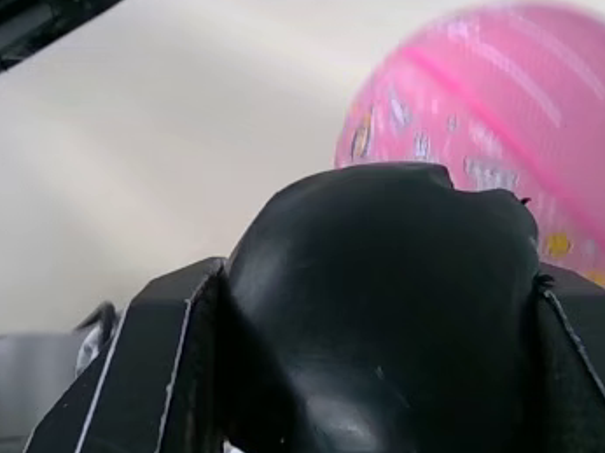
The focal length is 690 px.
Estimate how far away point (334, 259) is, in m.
0.081
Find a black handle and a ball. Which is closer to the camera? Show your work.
Black handle: pixel (380, 329), depth ≈ 7.5 cm
Ball: pixel (551, 135), depth ≈ 27.4 cm
Comparison: 7.5 < 27.4
Closer to the camera: black handle
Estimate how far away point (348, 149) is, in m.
0.341
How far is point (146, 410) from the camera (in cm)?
6.3
